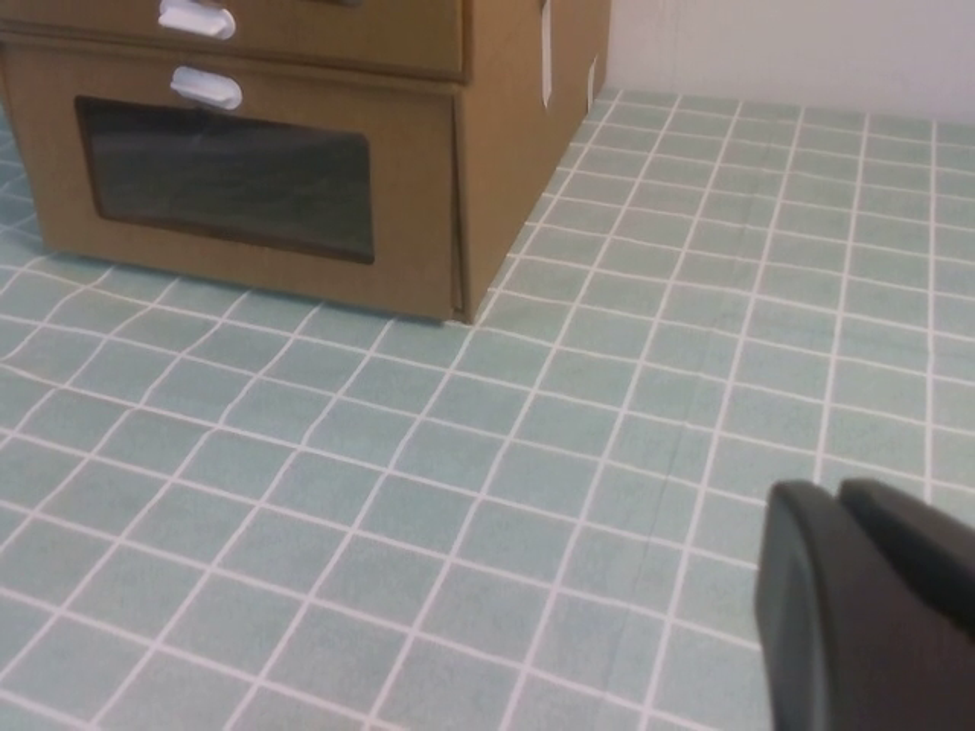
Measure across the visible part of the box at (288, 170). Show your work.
Actual span ~ 34.0 cm
Endpoints: (33, 185), (559, 156)
Span in pixels = sqrt((559 - 33)**2 + (185 - 156)**2) = 527 px
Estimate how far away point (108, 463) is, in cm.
45.0
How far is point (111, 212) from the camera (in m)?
0.555
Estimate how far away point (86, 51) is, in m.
0.493
